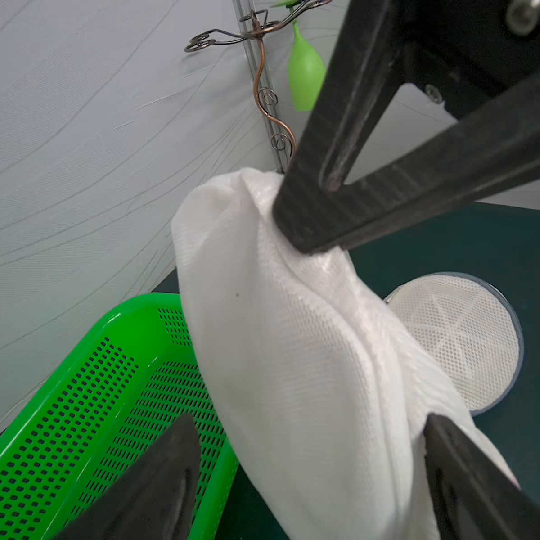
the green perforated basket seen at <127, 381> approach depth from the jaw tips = 0.249 meters
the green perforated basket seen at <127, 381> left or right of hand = left
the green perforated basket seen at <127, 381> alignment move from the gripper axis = 0.263 meters left; 0.249 meters down
